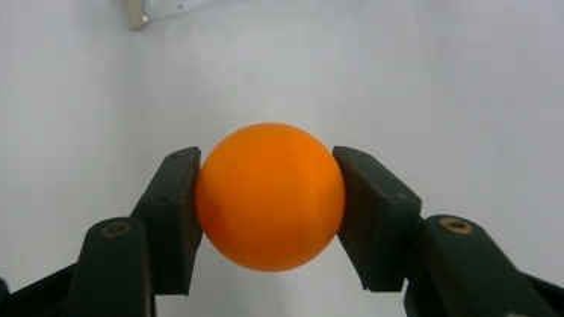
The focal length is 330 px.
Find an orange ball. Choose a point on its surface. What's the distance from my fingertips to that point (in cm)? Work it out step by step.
Where the fingertips would meet: at (268, 200), depth ≈ 11.2 cm
Orange ball: at (271, 192), depth ≈ 8.6 cm
Forward = object depth − fingertip depth = 8.6 − 11.2 = -2.6 cm
Right of the fingertips ≈ -0.1 cm
Down from the fingertips ≈ -0.4 cm
Straight-line distance = √(forward² + right² + down²) = √((-2.6)² + (-0.1)² + (-0.4)²) = 2.6 cm
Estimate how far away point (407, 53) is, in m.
0.205
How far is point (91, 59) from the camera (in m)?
0.216
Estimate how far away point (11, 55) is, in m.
0.218
